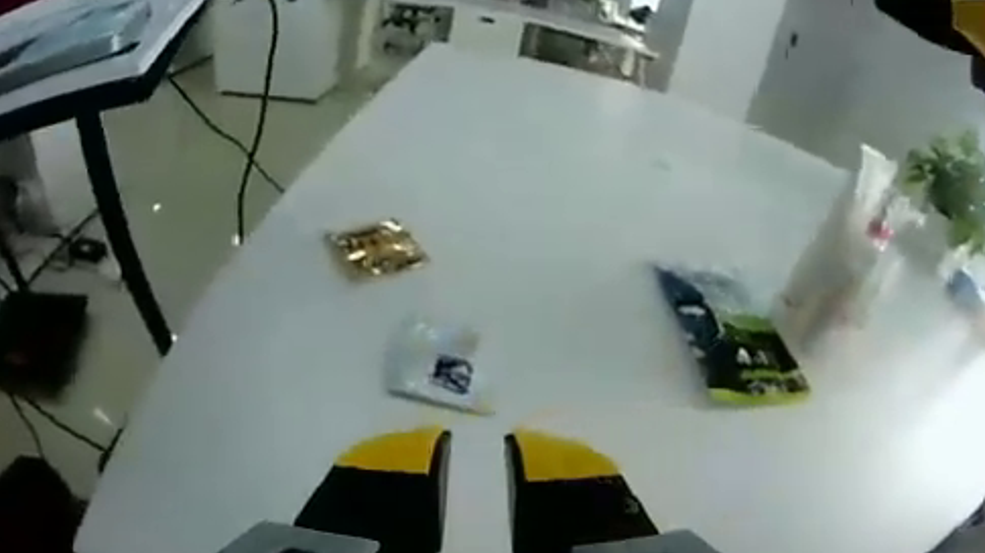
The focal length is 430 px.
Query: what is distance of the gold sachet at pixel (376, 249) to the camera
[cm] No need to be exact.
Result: About 32cm
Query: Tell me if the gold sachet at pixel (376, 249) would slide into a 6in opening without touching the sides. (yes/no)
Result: Yes
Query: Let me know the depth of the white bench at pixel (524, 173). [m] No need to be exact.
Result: About 0.48m
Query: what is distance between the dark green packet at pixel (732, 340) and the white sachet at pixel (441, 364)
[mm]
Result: About 232mm
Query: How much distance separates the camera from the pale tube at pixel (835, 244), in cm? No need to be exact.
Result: About 27cm
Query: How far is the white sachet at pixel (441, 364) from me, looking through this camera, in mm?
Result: About 248mm
